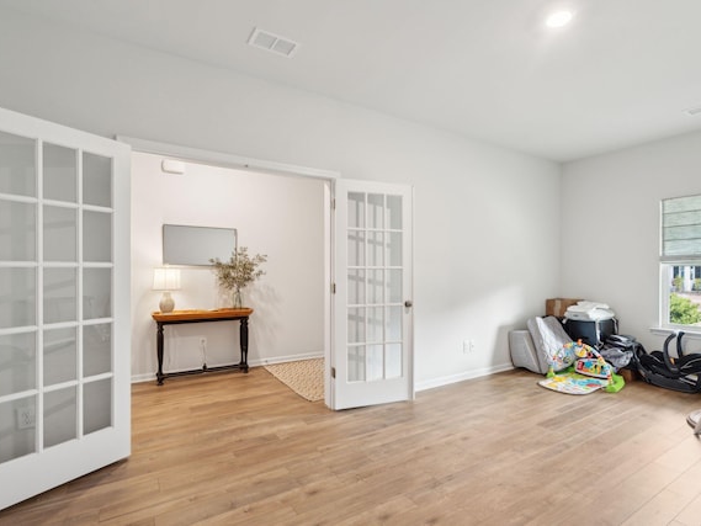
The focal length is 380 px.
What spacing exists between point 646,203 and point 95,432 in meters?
5.73

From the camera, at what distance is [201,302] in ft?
15.9

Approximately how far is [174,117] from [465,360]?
3.68 m

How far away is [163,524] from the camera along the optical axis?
6.15 feet

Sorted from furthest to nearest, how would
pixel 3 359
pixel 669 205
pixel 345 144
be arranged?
pixel 669 205 > pixel 345 144 > pixel 3 359

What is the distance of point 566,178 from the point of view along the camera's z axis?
519cm

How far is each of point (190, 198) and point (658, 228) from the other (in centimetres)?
564

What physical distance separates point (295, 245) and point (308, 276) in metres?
0.50

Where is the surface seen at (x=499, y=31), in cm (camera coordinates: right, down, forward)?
(97, -150, 239)

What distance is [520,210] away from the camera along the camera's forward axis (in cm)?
479

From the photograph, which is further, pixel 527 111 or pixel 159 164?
pixel 159 164

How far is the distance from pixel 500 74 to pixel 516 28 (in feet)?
1.91

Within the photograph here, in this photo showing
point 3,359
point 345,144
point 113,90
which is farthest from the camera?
point 345,144

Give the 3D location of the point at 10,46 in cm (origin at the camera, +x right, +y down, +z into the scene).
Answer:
(-201, -129, 232)

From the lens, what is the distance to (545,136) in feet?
13.8

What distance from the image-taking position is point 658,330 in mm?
4192

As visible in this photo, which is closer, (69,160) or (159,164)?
(69,160)

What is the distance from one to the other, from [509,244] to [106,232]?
4199 mm

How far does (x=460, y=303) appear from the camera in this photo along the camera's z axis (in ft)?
13.8

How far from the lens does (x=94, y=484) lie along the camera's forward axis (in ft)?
7.33

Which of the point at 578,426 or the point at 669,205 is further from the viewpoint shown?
the point at 669,205

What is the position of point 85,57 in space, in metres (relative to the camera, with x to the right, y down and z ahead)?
(-1.71, -1.34, 2.52)

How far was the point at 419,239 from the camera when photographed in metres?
3.94
